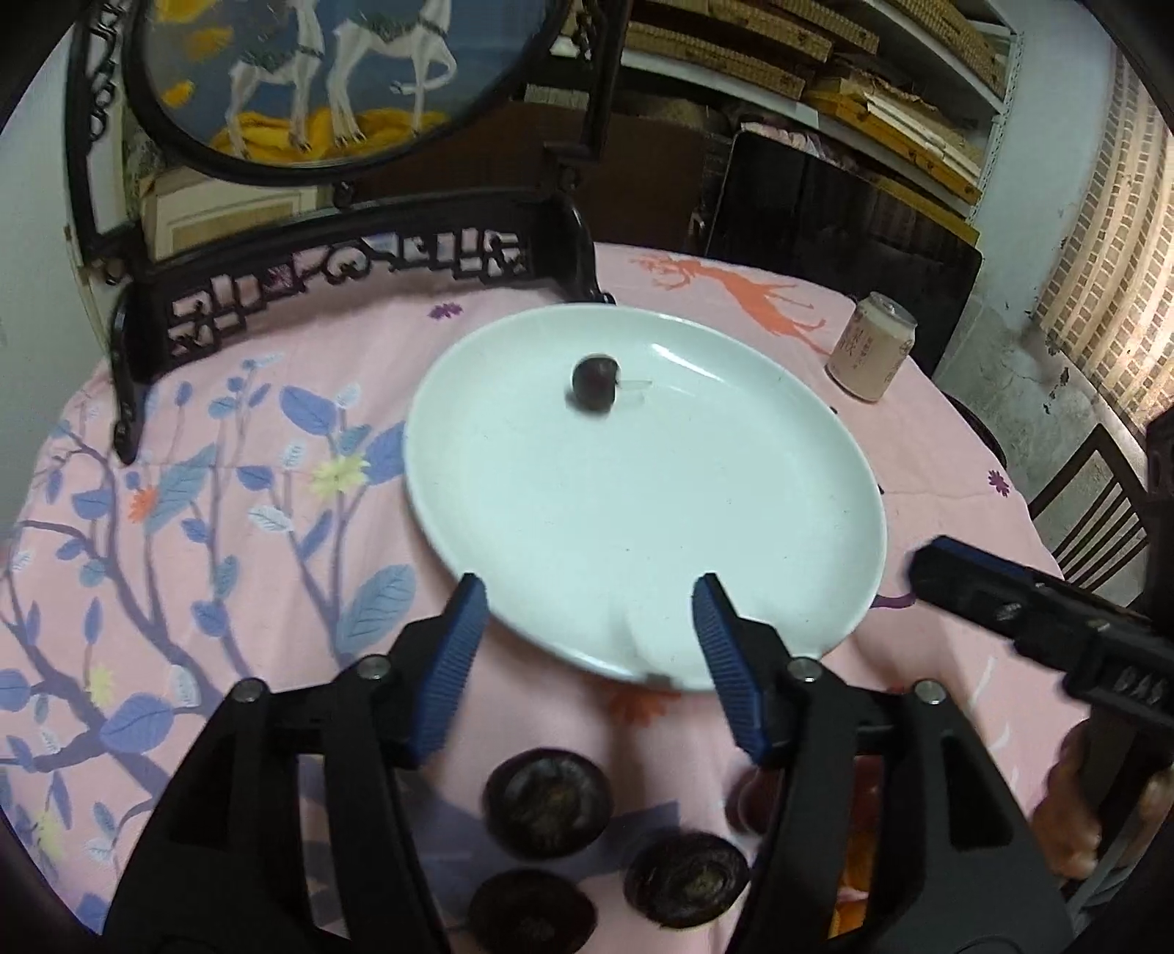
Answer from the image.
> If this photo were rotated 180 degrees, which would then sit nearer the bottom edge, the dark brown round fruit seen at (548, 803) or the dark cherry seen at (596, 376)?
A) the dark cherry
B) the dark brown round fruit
A
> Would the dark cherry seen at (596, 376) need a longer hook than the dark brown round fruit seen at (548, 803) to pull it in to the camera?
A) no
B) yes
B
